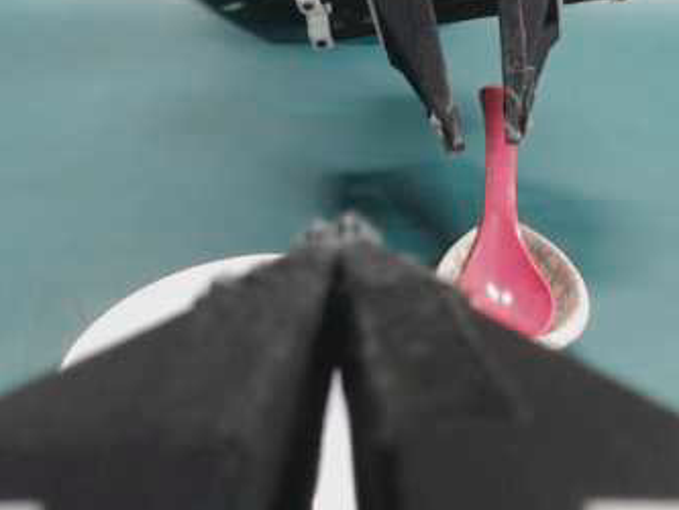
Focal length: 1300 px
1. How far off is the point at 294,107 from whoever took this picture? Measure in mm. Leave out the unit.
658
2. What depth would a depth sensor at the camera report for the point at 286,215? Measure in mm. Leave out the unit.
588
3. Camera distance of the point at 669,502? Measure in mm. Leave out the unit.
62
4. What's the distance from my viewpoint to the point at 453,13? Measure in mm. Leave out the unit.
556
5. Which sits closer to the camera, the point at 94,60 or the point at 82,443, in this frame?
point at 82,443
